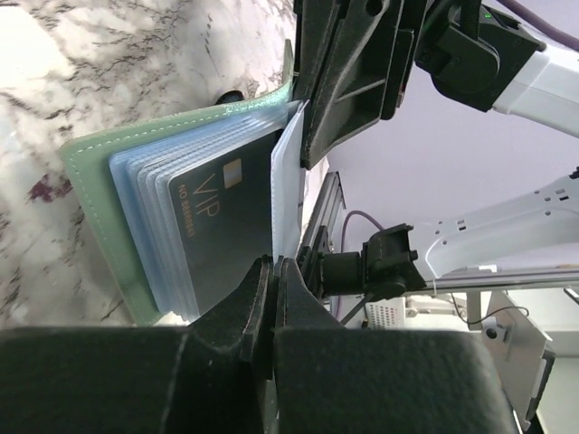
Operator: Under 7 centimetres from the camera, the spot at pixel (40, 279)? Answer yes or no.
Robot: No.
Operator: Is the spot at pixel (52, 126) less than 7.1 centimetres out from the lens? Answer yes or no.
Robot: No.
Operator: Estimate the distance between the camera and the spot at pixel (486, 250).
Robot: Roughly 41.2 centimetres.
